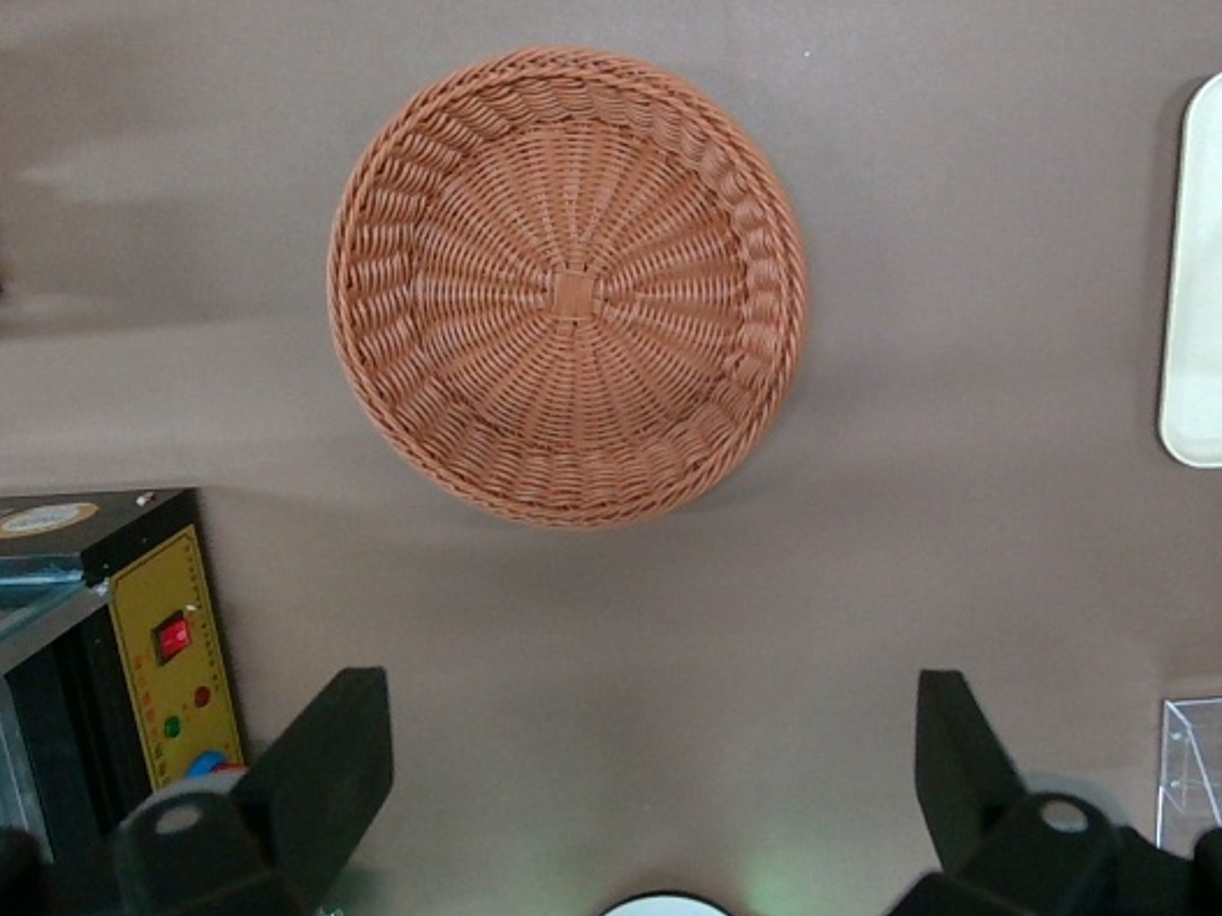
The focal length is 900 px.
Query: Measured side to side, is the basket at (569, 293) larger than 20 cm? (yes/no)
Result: Yes
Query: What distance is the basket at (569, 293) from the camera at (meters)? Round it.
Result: 0.59 m
